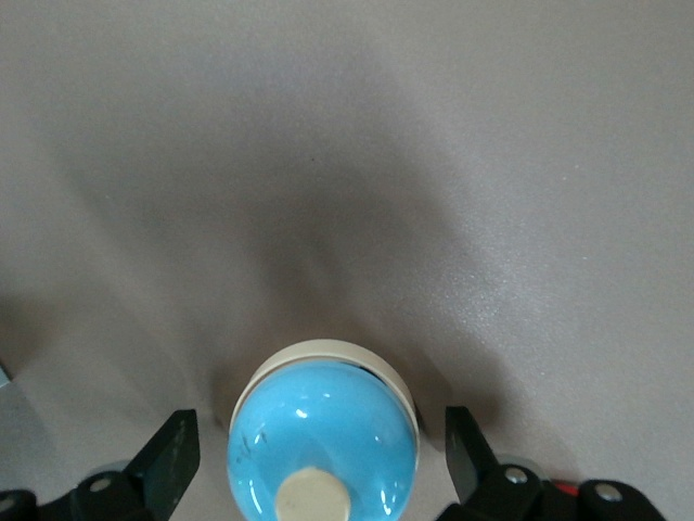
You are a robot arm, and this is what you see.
Let me know whether point (189, 439) is farther from the camera than 20 cm.
no
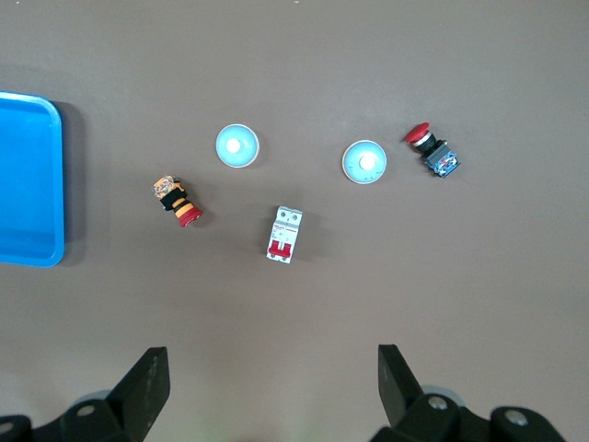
Let me know whether point (122, 261) is farther from the camera than 30 cm.
yes
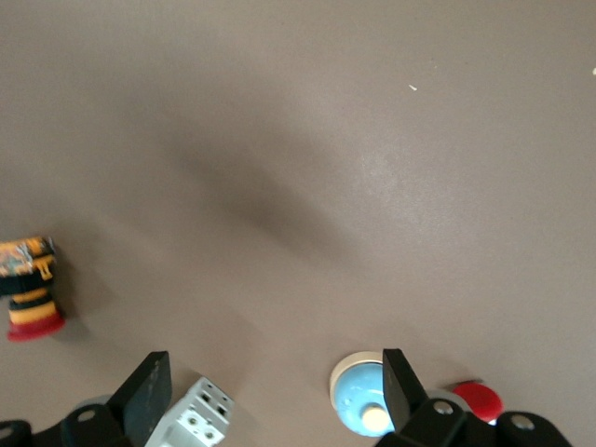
Let me know whether point (385, 208) is farther from the camera than 10 cm.
yes
